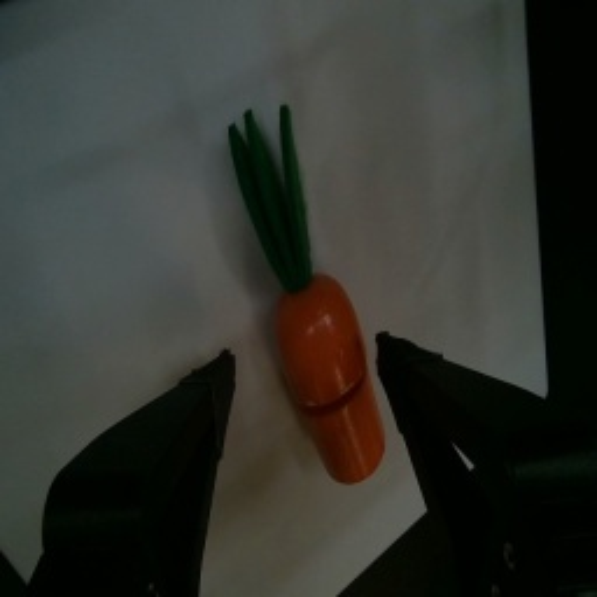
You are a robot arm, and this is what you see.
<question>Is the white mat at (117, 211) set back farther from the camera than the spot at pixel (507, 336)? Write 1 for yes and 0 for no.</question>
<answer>0</answer>
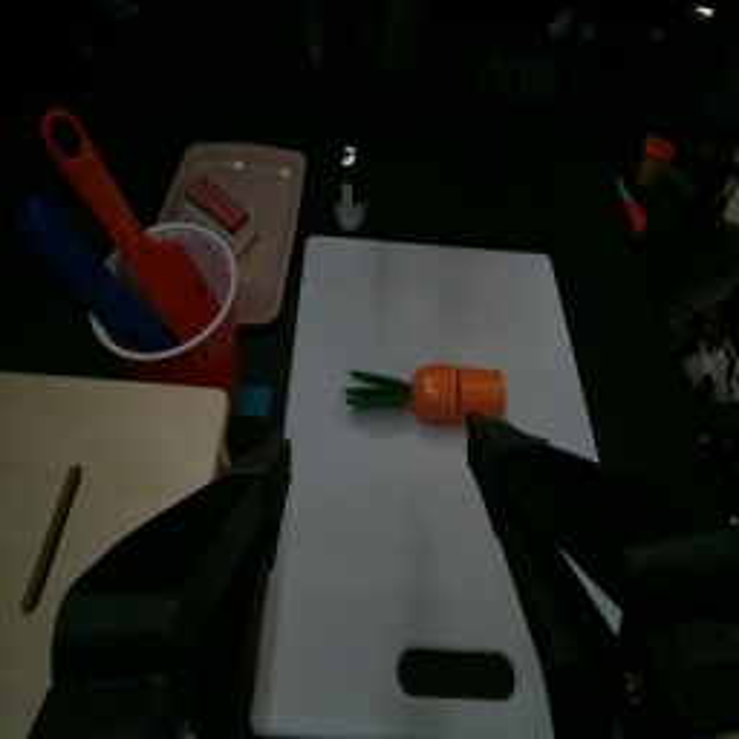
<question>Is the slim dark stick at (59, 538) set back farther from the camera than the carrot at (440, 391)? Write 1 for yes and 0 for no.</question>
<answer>0</answer>
